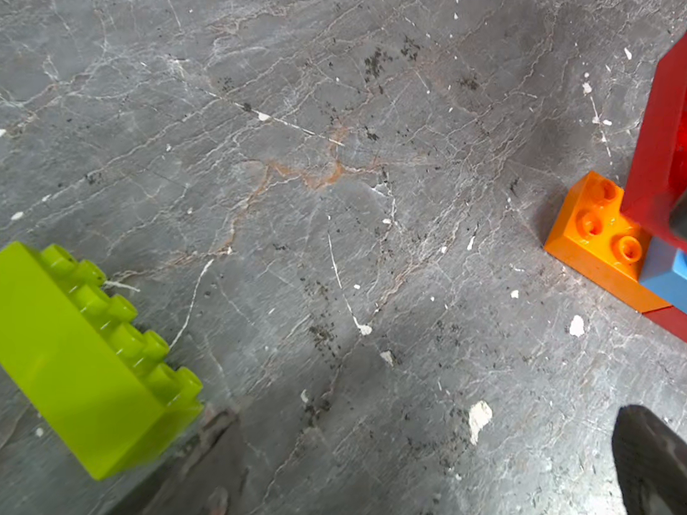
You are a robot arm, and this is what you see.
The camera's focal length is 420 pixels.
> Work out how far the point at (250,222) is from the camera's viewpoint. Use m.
0.174 m.
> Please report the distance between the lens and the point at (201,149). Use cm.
Somewhere near 18.3 cm.
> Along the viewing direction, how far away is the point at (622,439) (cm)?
8.4 cm from the camera.
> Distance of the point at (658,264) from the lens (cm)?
Its depth is about 13.3 cm.
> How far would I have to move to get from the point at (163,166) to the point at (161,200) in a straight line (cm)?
Best guess: 1.4 cm.
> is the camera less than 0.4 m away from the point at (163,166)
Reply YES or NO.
YES
